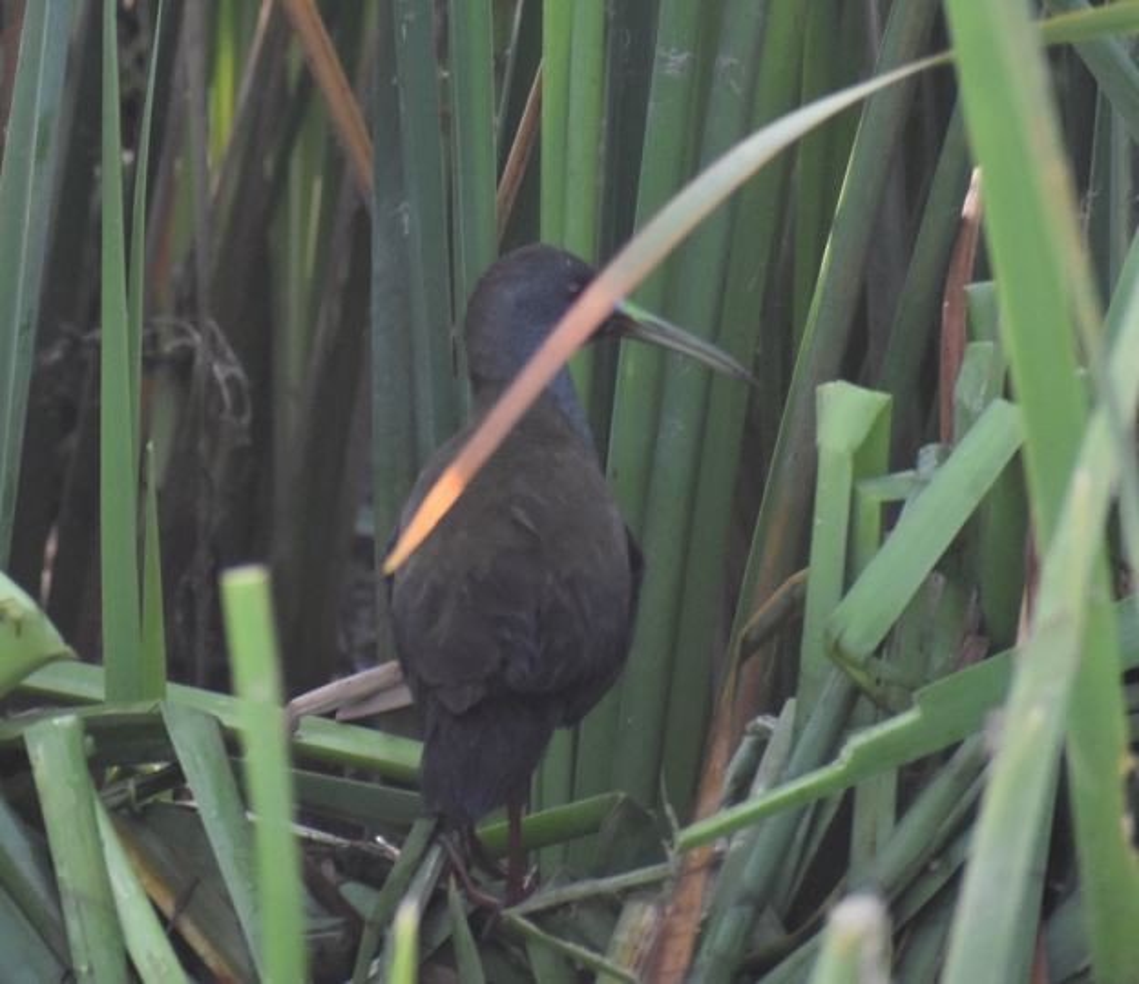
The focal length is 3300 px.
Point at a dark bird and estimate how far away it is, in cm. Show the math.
Location: (519, 563)
Opposite edges: (508, 902), (563, 256)
Span in pixels = sqrt((563 - 508)^2 + (902 - 256)^2) = 648 px
True span ≈ 23.5 cm
Distance from the camera = focal length * true span / span in pixels = 3300 * 23.5 / 648 = 119.7 cm
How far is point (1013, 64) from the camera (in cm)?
74.3
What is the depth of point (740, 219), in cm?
121.0
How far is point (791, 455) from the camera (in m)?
1.21
